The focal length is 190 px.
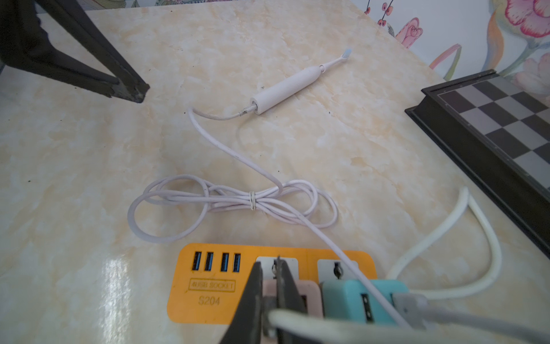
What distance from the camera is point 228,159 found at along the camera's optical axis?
9.15 inches

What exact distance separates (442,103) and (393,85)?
0.093 m

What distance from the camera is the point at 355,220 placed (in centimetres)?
20.5

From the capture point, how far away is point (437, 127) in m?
0.267

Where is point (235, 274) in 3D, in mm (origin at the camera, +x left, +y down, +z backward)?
(24, 75, -140)

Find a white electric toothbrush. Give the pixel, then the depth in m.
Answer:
(285, 86), 0.283 m

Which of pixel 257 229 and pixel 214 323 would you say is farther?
pixel 257 229

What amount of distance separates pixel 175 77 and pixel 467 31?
1.638ft

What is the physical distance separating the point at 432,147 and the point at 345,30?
304mm

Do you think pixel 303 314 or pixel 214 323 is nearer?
pixel 303 314

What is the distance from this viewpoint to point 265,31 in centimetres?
39.5

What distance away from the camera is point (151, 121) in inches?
10.03

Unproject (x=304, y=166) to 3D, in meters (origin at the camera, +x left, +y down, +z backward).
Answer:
(-0.043, 0.001, -0.235)

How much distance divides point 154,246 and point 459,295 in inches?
11.06

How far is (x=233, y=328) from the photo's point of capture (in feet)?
0.194

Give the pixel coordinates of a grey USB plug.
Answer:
[269, 309]

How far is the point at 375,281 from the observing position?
0.109 m

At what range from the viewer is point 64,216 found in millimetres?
188
